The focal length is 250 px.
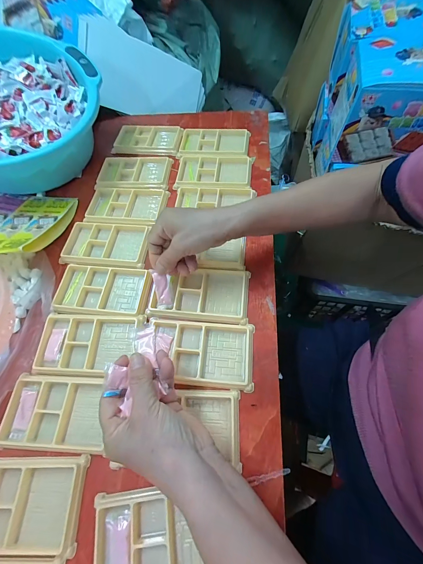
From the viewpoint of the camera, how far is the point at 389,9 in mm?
430

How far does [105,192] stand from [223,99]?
86.6 cm

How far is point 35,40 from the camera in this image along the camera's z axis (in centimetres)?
42.5

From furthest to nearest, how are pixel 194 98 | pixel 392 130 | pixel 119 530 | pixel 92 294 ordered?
pixel 194 98 > pixel 392 130 > pixel 92 294 > pixel 119 530

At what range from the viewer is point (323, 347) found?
400 millimetres

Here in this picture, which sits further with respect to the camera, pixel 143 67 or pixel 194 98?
pixel 194 98

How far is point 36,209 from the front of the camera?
1.360 feet

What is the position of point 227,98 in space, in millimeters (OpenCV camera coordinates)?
(65, -764, 1020)

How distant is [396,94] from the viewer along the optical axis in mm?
363

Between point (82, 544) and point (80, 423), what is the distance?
10.6 centimetres

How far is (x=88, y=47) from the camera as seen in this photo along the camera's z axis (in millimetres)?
500

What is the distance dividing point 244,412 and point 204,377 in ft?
0.196

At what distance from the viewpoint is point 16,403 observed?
0.968 feet

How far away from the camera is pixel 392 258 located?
24.24 inches

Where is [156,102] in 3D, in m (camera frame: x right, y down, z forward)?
(-0.134, -0.433, 0.594)

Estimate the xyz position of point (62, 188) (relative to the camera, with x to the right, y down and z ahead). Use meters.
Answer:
(-0.277, -0.173, 0.456)

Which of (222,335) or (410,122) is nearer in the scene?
(222,335)

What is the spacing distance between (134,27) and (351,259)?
0.745m

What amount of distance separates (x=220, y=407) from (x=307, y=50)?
37.68 inches

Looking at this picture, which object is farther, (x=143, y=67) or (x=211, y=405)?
(x=143, y=67)

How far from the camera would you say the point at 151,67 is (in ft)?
1.810

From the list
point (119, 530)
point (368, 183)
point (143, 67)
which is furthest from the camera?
point (143, 67)

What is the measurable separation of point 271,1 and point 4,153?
919 millimetres
